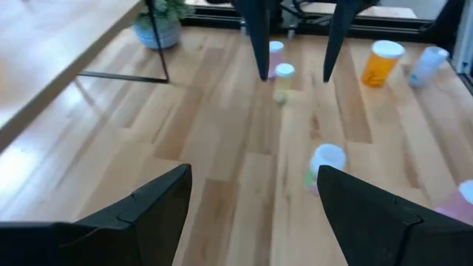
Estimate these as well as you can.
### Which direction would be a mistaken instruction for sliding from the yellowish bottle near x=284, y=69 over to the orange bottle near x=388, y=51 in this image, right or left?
left

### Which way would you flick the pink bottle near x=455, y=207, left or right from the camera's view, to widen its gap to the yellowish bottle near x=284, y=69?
right

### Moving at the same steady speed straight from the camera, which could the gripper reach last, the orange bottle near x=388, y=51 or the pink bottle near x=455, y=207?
the orange bottle

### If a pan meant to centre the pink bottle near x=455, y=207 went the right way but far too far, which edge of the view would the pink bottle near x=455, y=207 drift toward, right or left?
left

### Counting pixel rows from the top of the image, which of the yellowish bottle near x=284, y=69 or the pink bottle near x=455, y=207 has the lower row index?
the yellowish bottle

